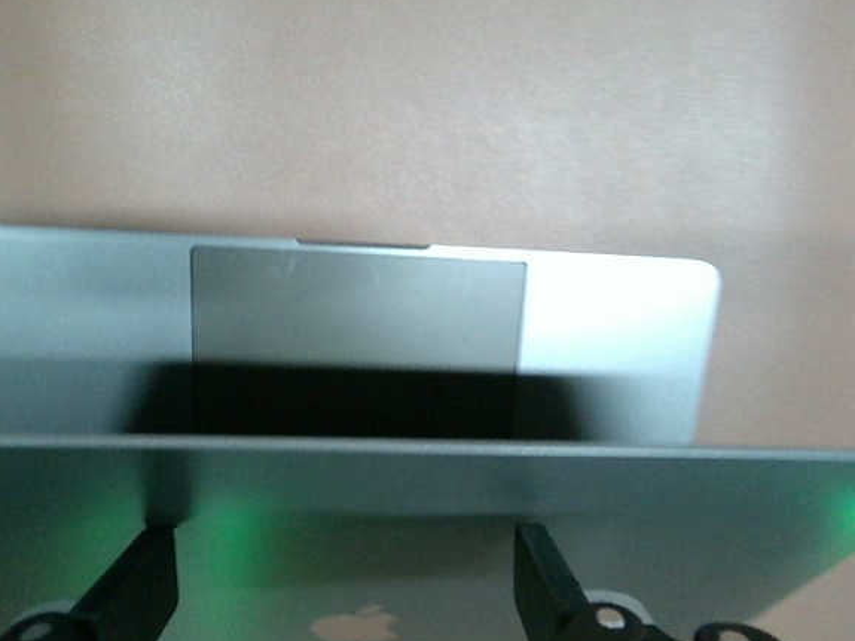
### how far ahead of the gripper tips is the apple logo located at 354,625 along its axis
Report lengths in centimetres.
Something like 1.3 centimetres.

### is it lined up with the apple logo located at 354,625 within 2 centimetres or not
no

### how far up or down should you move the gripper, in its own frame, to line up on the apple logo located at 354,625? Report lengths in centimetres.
Move 3.5 centimetres down.

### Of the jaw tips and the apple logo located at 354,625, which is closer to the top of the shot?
The jaw tips are nearer the top of the shot than the apple logo located at 354,625.

